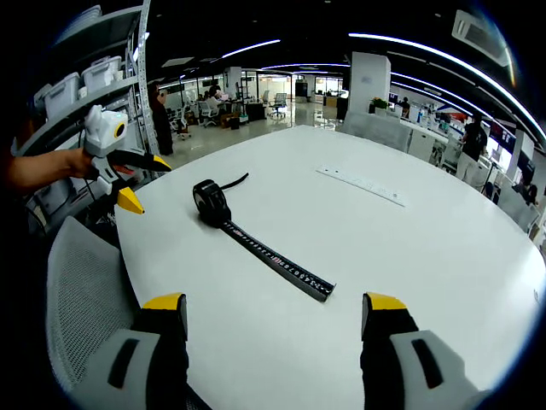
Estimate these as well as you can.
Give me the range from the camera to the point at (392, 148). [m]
0.826

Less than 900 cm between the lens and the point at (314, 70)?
Yes

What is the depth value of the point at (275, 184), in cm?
48.9

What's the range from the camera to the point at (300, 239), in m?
0.332

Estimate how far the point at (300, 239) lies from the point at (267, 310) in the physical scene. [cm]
14.8

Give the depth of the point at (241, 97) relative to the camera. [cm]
452.6

